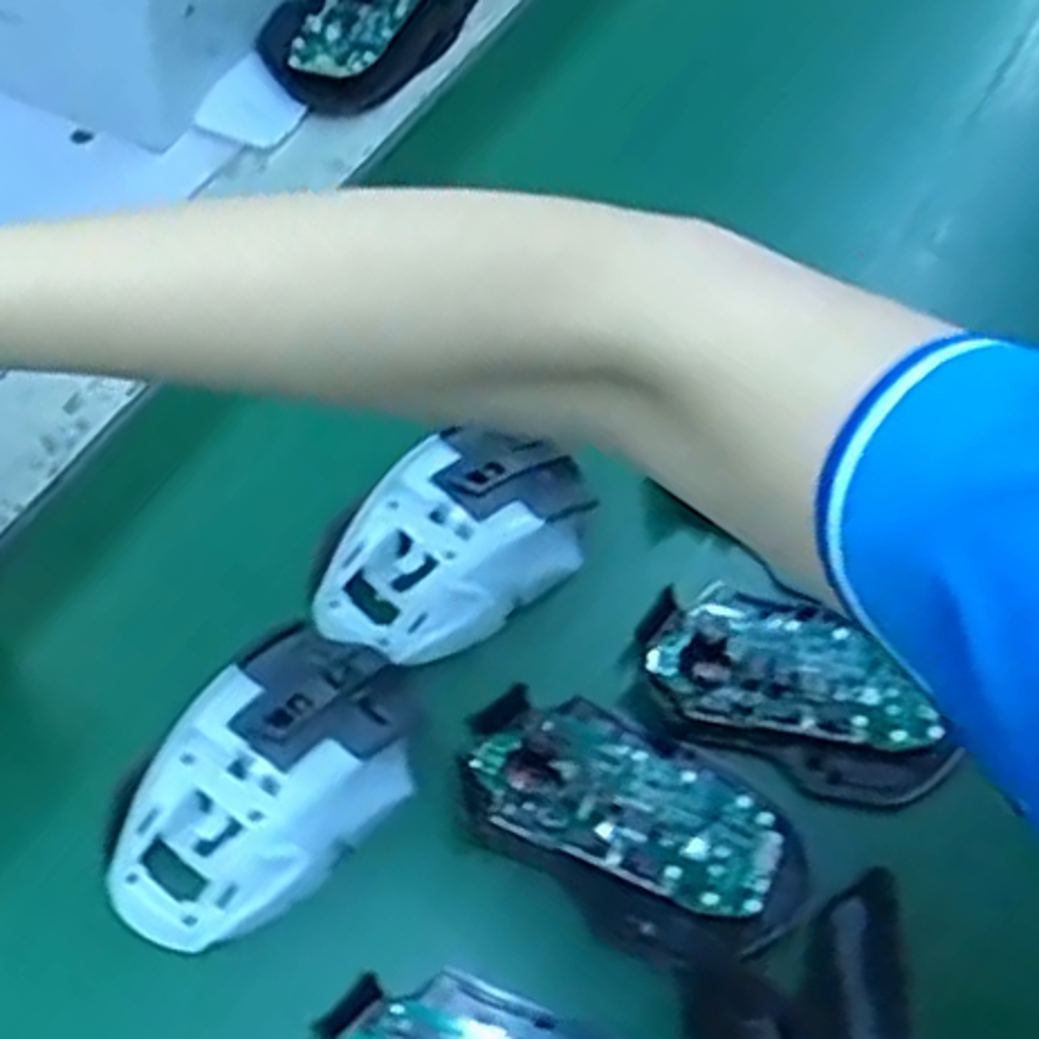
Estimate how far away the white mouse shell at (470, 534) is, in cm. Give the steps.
Endpoints: (323, 636), (567, 455)
Physical span: about 10.9 cm
Apparent span = sqrt((567 - 323)^2 + (636 - 455)^2) = 304 px
Focal length: about 1290 px
Depth = focal length * physical span / apparent span = 1290 * 10.9 / 304 = 46.3 cm
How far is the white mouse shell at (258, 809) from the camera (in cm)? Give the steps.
Endpoints: (120, 922), (389, 664)
Physical span: about 11.8 cm
Apparent span = sqrt((389 - 120)^2 + (922 - 664)^2) = 373 px
Depth = focal length * physical span / apparent span = 1290 * 11.8 / 373 = 40.8 cm
